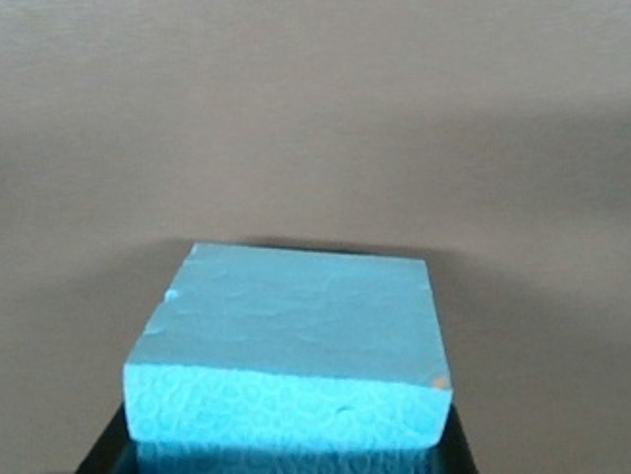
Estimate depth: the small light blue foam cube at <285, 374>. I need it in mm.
134 millimetres.
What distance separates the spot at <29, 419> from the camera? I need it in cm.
23.0 centimetres.
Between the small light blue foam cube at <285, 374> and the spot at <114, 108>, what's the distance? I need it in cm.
10.6 centimetres.
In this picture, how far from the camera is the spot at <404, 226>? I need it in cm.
21.0 centimetres.
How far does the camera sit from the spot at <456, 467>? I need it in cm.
13.3 centimetres.
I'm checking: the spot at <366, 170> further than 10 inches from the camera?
No.
